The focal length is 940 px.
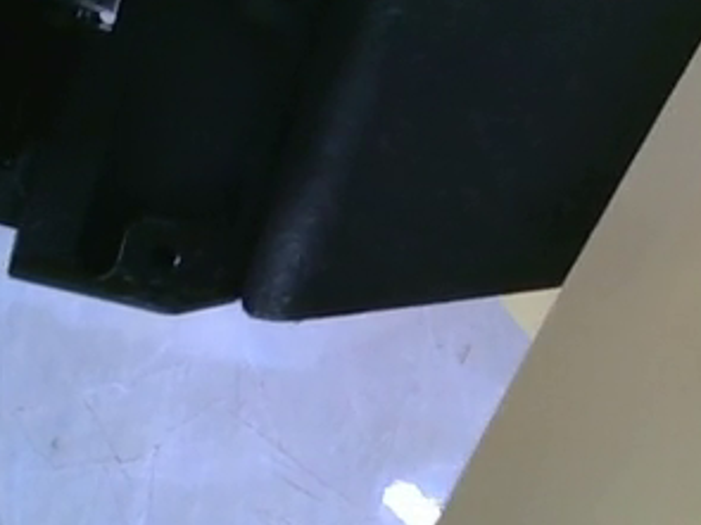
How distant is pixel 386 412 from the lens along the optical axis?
201mm

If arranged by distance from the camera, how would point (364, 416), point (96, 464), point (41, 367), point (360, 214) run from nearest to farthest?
1. point (360, 214)
2. point (364, 416)
3. point (96, 464)
4. point (41, 367)

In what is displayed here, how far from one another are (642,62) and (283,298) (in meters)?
0.040

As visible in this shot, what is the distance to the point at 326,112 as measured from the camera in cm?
8.1

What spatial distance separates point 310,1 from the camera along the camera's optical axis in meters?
0.084

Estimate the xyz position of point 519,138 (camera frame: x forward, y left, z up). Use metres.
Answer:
(0.084, -0.015, 0.011)

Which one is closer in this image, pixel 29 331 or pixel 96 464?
pixel 96 464

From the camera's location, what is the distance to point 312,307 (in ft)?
0.273

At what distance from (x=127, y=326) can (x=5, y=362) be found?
0.052m

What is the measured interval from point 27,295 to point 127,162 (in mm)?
211

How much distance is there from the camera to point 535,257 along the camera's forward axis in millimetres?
88

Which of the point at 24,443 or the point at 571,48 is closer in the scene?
the point at 571,48

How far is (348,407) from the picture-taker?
0.207 meters

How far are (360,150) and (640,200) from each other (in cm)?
3.0

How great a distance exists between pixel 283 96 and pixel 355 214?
13 millimetres

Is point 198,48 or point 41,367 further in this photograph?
point 41,367

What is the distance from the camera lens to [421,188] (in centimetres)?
8.3

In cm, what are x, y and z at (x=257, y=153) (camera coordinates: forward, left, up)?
(8.7, 0.8, 1.0)

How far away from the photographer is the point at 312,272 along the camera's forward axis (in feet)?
0.271

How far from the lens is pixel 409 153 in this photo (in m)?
0.082

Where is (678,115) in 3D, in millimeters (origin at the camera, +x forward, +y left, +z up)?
(89, -32, 14)

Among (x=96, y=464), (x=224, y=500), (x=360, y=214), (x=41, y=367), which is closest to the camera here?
(x=360, y=214)
